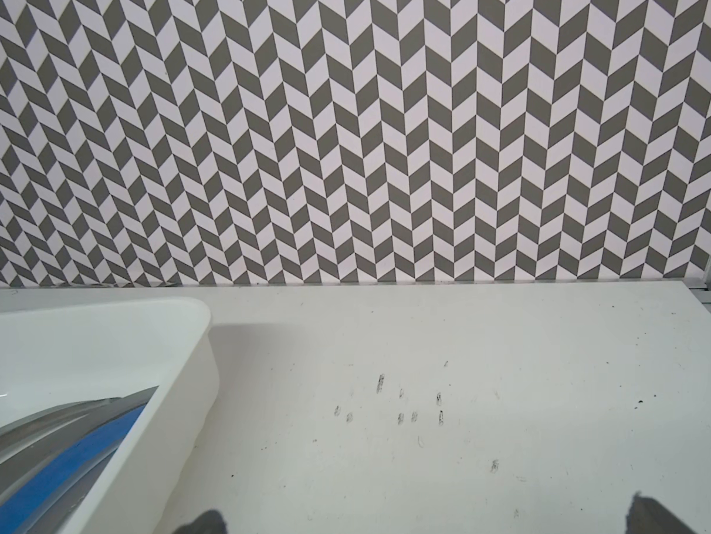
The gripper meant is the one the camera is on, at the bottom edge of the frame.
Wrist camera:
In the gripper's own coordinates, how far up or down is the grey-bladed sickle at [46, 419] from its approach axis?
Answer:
Down: 12.9 centimetres.
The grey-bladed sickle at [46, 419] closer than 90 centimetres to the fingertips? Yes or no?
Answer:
Yes.
